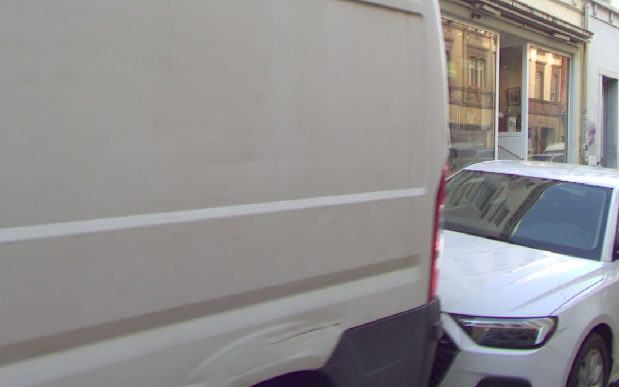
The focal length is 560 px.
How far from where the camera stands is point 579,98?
13.2 metres

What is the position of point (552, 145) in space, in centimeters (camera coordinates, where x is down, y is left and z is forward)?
(-112, -577, 1362)

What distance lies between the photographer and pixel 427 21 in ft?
7.03

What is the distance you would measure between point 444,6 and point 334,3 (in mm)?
645

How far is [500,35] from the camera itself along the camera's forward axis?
10678mm

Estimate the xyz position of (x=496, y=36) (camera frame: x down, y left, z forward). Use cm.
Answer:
(-288, -353, 1066)

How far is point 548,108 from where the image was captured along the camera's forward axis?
13993 millimetres

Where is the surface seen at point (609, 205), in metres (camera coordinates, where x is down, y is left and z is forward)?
(0.07, -1.98, 3.83)

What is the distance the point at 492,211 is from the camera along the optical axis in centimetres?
408

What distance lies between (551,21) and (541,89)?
9.80 feet

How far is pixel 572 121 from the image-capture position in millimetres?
13130

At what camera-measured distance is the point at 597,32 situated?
45.1 feet

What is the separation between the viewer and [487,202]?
13.6 feet

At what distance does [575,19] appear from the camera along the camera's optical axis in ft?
42.0
